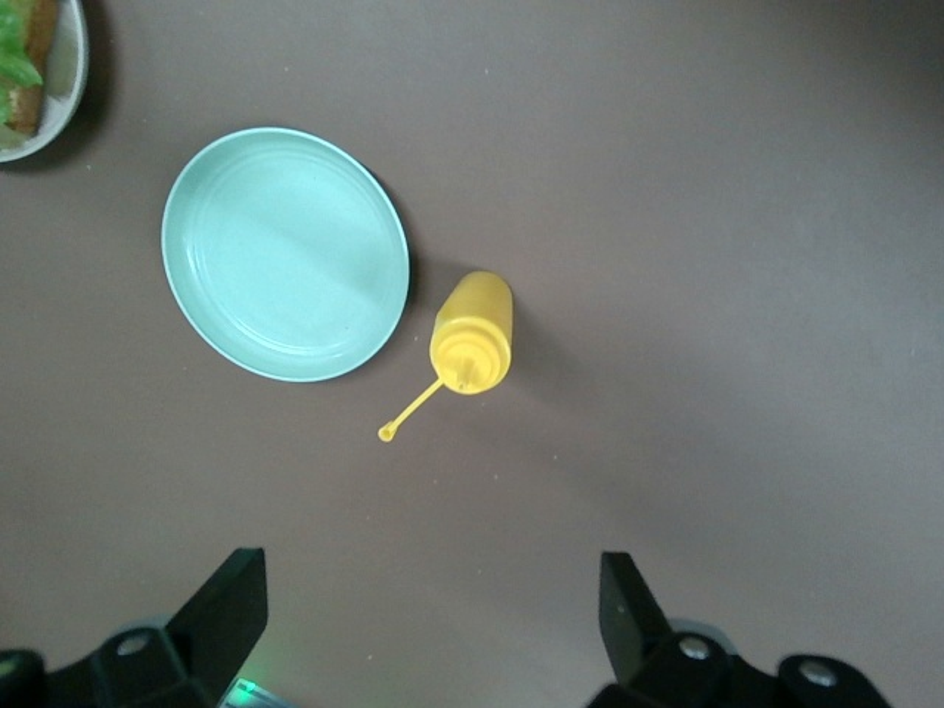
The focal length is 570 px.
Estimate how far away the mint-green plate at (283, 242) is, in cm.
42.8
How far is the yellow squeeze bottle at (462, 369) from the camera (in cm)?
32.8
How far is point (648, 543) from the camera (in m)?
0.530
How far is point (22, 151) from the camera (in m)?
0.436
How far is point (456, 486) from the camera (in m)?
0.530
